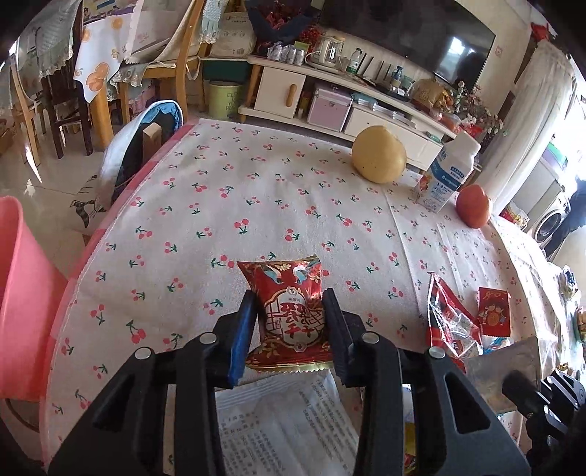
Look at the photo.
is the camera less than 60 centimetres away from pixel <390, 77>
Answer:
No
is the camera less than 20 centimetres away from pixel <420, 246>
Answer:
No
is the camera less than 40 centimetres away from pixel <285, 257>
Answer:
Yes
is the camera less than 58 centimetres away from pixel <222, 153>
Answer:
Yes
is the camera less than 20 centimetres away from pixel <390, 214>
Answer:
No
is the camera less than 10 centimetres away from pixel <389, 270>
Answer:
No
